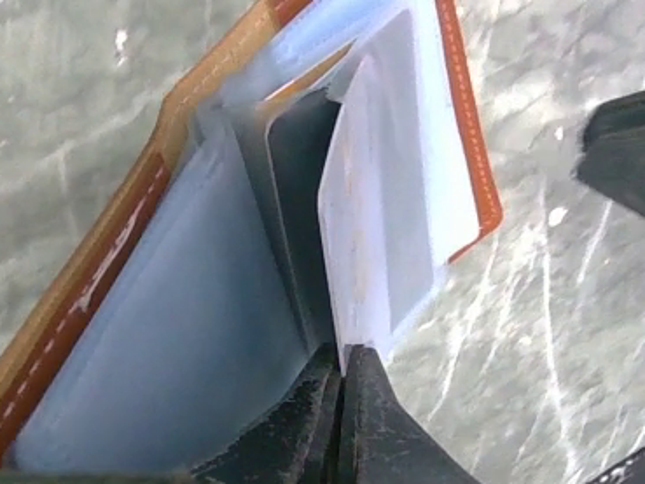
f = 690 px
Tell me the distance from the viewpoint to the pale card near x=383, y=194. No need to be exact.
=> around 15 cm
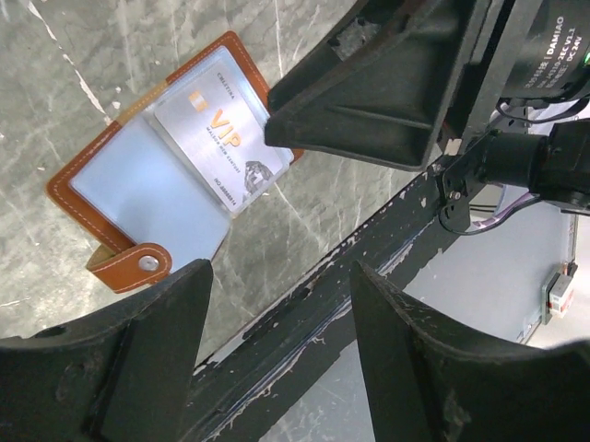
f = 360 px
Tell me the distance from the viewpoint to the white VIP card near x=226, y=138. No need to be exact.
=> around 24 cm
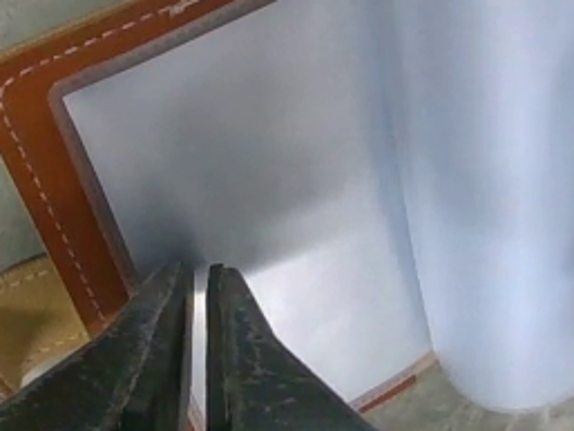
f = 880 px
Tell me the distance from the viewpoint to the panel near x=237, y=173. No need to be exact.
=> around 14 cm
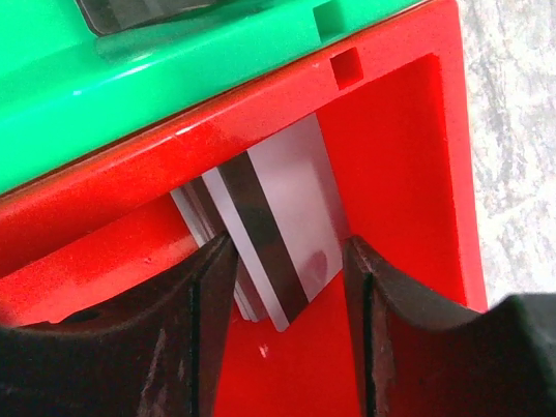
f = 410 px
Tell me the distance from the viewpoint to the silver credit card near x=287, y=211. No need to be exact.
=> around 16 cm
